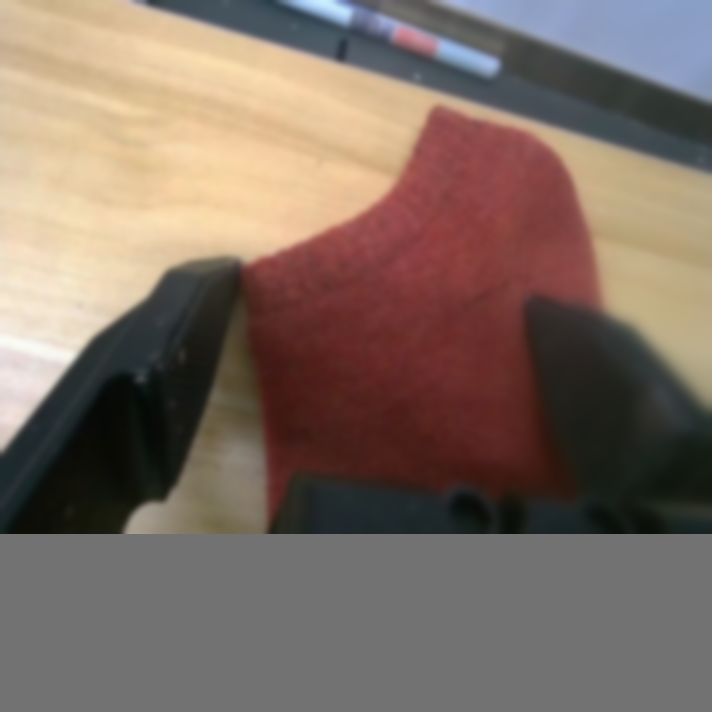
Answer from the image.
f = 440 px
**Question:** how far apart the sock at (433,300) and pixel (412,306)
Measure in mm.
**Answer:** 5 millimetres

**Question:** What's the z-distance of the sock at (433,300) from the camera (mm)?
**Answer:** 104 millimetres

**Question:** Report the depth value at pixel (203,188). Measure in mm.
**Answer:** 117 millimetres

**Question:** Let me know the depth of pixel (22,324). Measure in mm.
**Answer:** 97 millimetres

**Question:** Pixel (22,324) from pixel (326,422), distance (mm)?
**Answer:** 70 millimetres

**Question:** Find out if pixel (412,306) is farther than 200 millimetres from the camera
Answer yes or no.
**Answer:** No

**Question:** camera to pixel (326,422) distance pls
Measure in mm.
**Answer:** 93 millimetres

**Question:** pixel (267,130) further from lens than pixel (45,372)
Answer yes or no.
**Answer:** Yes

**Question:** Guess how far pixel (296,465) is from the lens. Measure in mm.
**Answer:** 91 millimetres

